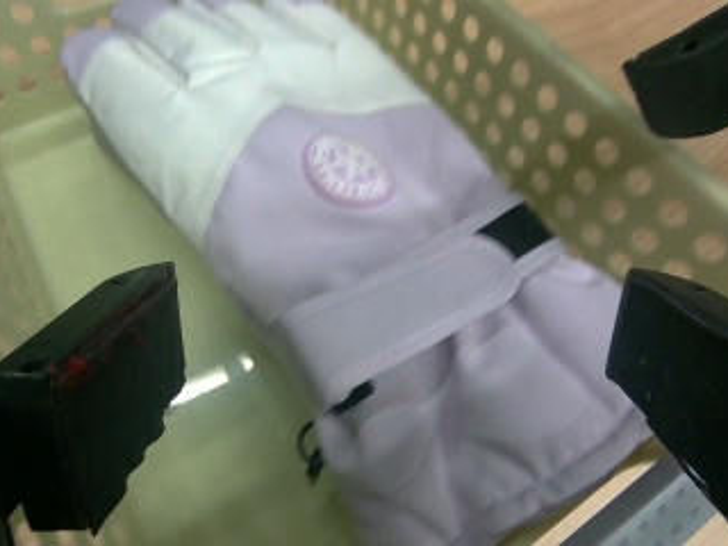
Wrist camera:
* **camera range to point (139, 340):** 74 mm
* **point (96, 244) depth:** 218 mm
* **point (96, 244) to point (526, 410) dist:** 191 mm
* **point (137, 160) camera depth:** 167 mm
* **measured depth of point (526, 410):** 134 mm
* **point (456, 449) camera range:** 135 mm
